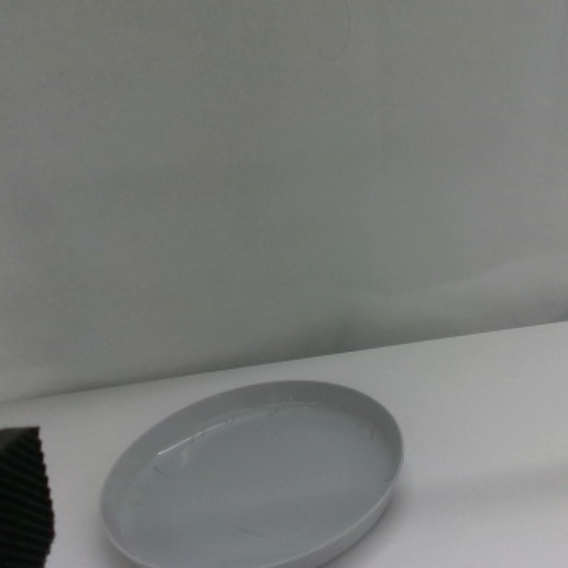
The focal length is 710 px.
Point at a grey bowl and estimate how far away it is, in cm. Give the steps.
Location: (250, 483)
Endpoints: (109, 474), (396, 474)
Span in pixels = 396 - 109 = 287 px
Actual span ≈ 18.3 cm
Distance = focal length · actual span / span in pixels = 710 · 18.3 / 287 = 45.3 cm
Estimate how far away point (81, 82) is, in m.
0.526
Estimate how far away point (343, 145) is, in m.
0.563
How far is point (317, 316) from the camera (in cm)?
61.7
